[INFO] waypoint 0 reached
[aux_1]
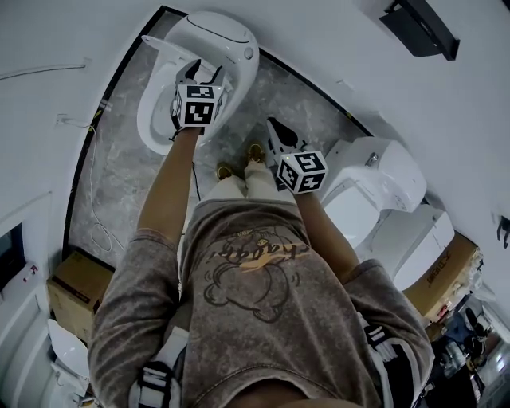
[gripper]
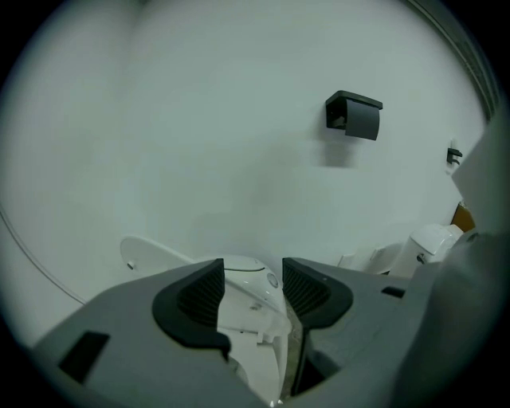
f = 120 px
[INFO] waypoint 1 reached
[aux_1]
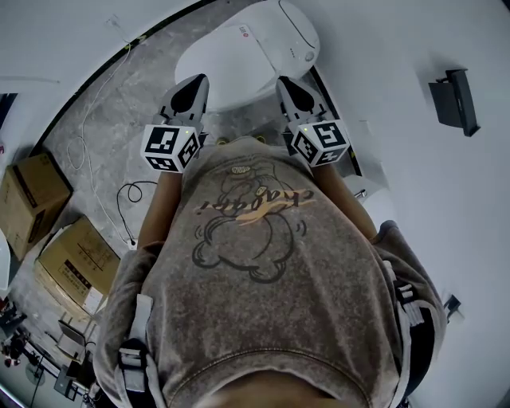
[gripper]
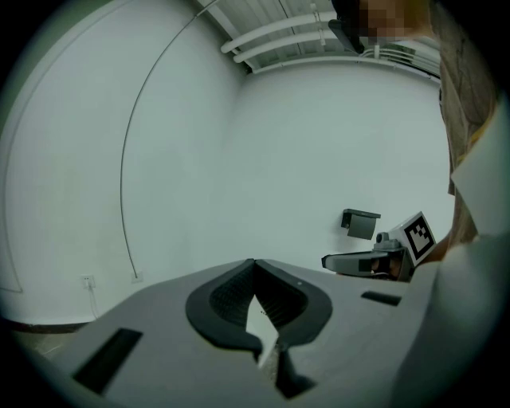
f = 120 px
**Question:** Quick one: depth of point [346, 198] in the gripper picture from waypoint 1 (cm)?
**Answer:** 61.4

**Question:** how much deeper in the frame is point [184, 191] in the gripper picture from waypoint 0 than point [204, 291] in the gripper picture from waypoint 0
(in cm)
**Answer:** 45.4

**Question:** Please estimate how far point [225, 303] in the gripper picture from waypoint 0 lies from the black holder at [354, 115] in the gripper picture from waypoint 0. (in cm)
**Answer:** 71.4

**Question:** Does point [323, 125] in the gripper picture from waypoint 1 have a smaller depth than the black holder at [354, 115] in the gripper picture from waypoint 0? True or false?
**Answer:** false

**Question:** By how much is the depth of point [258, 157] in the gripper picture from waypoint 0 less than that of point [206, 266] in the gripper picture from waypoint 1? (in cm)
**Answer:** 55.6

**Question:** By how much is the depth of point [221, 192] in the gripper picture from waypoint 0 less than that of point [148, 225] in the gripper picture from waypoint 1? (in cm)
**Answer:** 13.1

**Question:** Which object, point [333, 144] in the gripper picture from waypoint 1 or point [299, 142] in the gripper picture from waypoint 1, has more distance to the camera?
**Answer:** point [299, 142] in the gripper picture from waypoint 1

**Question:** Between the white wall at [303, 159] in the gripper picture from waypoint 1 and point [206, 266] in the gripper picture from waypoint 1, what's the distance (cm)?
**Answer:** 119.5

